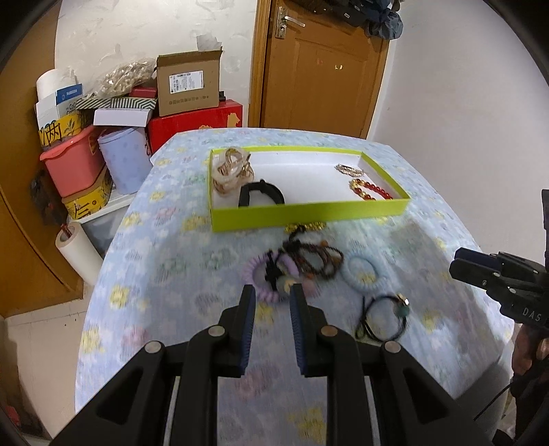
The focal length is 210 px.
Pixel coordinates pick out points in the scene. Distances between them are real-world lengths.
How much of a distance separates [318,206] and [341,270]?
0.074 m

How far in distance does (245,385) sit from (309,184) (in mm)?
269

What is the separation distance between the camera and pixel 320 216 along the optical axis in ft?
0.788

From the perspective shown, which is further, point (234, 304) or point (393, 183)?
point (393, 183)

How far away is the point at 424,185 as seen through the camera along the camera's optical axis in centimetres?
37.6

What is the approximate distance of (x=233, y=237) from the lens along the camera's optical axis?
0.727 ft

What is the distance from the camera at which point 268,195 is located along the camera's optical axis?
0.265 m

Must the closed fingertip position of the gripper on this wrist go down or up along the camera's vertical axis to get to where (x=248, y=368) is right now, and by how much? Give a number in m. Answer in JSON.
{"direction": "down", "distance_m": 0.064}

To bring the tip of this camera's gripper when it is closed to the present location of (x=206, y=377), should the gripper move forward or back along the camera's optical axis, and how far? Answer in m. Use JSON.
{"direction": "back", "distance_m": 0.079}

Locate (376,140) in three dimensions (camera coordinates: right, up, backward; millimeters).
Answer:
(806, 730, -1354)

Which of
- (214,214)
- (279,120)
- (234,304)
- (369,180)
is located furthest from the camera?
(279,120)

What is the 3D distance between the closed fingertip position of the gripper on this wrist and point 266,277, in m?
0.050

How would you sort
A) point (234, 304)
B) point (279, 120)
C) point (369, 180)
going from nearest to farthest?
1. point (234, 304)
2. point (369, 180)
3. point (279, 120)

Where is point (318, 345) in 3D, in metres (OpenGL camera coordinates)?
(0.018, -0.042, -0.071)

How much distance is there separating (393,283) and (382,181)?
197 mm

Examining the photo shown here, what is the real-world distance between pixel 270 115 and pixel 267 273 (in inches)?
39.66

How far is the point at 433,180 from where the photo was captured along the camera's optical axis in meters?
1.023

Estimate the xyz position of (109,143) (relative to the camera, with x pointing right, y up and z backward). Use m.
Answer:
(-0.550, 0.314, -0.511)

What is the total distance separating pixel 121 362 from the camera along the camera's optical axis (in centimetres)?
11.5

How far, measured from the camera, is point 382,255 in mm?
222

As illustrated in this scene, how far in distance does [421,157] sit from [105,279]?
5.109 ft

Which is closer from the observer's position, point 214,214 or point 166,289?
point 166,289

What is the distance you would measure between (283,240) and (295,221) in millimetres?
28

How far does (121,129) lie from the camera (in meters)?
0.509

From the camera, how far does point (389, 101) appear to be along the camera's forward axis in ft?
3.610

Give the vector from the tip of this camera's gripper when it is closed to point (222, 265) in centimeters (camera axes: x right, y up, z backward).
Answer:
(-4.6, 0.7, -6.6)
